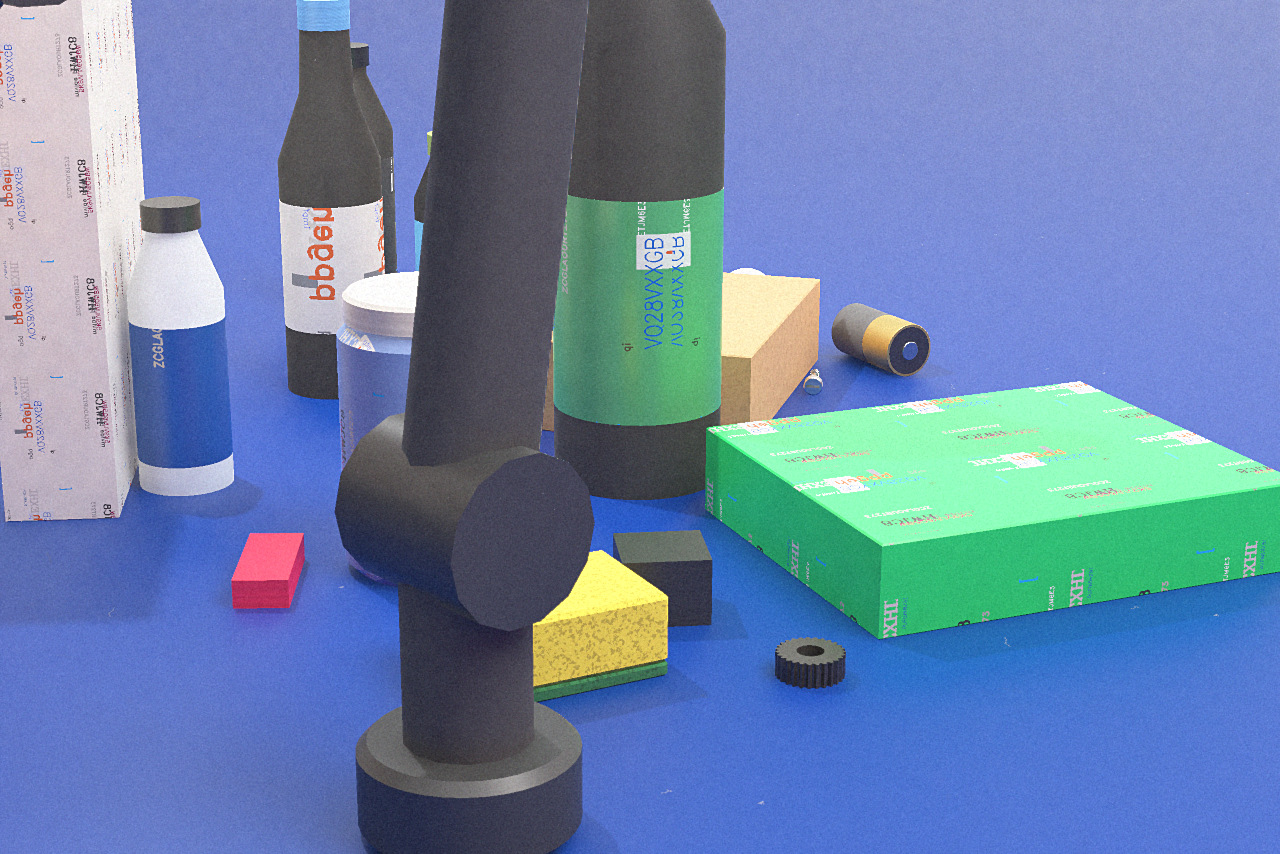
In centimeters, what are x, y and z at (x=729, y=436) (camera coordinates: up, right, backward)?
(-0.5, 4.4, -106.6)

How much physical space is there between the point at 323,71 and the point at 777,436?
1.200 ft

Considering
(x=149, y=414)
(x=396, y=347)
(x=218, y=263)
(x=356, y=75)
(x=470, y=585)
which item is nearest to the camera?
(x=470, y=585)

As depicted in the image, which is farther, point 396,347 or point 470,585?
point 396,347

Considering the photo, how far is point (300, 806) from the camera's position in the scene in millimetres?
786

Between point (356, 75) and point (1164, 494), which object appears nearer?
point (1164, 494)

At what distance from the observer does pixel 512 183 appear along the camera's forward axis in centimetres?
69.3

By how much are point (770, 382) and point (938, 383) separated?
13.8cm

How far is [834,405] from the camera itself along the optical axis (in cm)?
127.0

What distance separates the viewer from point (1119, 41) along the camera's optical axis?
2.878m

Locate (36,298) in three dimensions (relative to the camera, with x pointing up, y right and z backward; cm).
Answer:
(6.2, -29.1, -104.2)

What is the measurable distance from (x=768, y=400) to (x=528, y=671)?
1.652 feet

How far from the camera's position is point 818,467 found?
1.020 m

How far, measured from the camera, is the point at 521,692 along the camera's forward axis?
2.439 feet

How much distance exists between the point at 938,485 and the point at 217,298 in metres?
0.378

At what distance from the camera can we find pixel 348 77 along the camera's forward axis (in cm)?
124.5

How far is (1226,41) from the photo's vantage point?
2.882m
